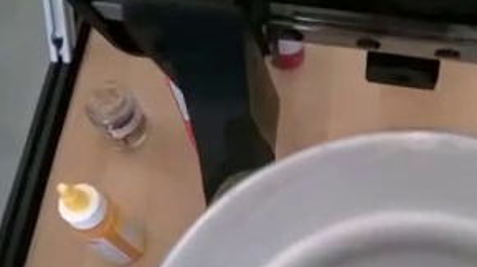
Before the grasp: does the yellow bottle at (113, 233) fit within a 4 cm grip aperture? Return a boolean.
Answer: True
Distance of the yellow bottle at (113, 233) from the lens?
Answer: 37.2 cm
